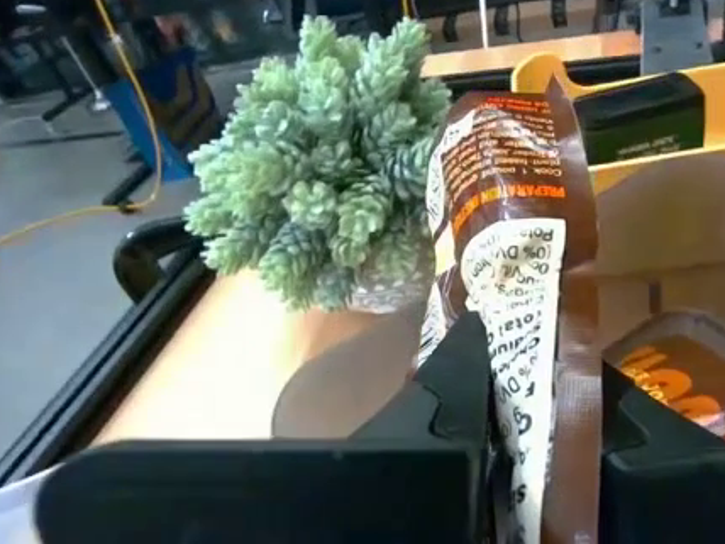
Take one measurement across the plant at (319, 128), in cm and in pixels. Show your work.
True span ≈ 13.4 cm
Edges: (298, 308), (332, 23)
Span in pixels = √((332 − 298)² + (308 − 23)²) = 287 px
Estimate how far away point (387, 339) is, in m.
0.20
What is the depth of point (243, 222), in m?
0.24
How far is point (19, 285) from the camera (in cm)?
229.5
